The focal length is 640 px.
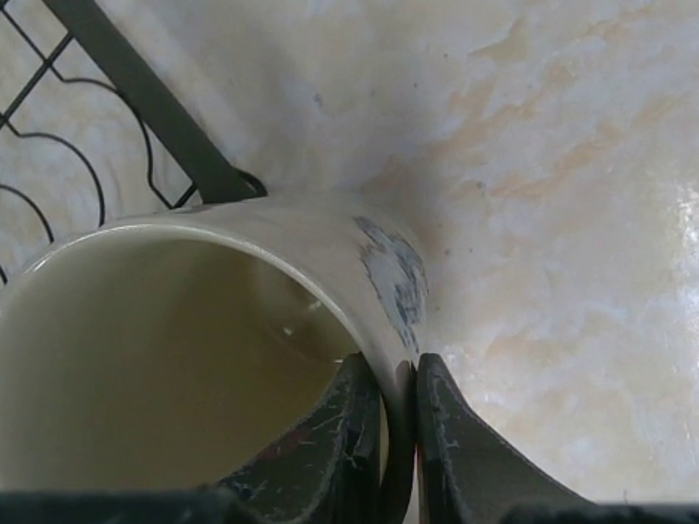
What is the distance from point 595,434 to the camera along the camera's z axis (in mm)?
270

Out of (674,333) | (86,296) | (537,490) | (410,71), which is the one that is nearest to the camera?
(537,490)

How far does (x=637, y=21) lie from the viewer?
254 mm

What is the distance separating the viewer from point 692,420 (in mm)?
258

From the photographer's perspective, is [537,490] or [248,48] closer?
[537,490]

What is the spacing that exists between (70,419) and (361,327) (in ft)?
0.274

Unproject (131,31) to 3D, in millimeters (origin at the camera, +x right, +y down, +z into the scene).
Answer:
(-104, -111, 323)

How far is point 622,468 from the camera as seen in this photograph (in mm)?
268

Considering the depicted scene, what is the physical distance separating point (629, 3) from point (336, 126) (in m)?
0.135

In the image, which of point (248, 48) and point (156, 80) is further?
point (248, 48)

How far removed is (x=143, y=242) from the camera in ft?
0.489

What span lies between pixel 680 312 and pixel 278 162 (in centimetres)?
19.1

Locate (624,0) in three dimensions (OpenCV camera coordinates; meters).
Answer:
(0.113, -0.107, 0.255)

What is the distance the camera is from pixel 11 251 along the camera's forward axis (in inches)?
13.92

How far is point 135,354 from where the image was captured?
6.98 inches

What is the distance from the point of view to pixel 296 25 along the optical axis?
29.8 centimetres

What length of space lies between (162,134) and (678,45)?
21.1cm

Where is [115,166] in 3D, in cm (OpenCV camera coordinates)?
(-11.5, -4.7, 33.2)

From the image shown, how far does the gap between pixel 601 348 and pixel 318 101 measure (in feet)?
0.550

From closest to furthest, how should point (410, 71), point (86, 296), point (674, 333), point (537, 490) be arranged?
point (537, 490), point (86, 296), point (674, 333), point (410, 71)

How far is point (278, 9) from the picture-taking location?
30.0 cm

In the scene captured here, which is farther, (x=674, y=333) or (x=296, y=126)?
(x=296, y=126)

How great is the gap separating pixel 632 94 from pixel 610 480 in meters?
0.166
